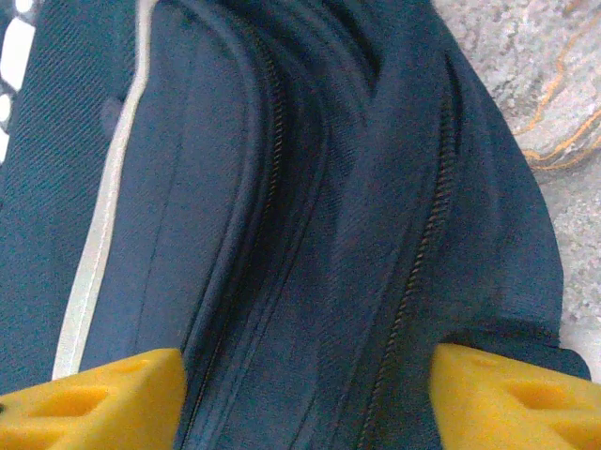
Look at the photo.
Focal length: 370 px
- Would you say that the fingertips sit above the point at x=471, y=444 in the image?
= yes
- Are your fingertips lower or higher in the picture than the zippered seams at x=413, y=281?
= lower
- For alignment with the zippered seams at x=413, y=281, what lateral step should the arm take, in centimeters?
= 2.3 to the right
